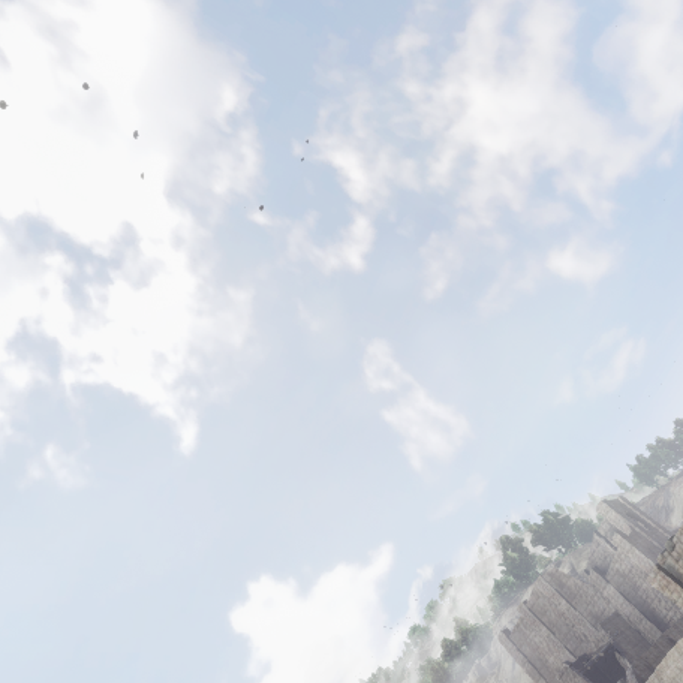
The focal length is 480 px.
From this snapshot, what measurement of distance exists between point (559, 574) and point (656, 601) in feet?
32.4

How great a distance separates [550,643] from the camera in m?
51.4

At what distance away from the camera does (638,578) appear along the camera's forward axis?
45399mm

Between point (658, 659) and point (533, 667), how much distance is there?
25.3 metres

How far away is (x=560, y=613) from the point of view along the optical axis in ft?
168

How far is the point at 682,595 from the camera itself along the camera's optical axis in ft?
80.2

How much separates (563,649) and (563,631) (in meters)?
1.72

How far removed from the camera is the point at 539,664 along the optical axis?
52424mm

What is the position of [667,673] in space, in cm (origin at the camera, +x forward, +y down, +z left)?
(2604, 1909, -1910)

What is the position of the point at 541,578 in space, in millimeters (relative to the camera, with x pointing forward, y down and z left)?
(52917, 27090, -23586)

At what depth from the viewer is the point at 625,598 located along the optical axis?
4596cm

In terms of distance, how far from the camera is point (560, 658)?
50652 millimetres

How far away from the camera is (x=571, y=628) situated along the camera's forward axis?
50070mm

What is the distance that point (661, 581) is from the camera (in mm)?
25319

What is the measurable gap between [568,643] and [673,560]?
110 ft

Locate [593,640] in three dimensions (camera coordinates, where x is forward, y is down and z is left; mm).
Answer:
(47825, 31127, -26971)
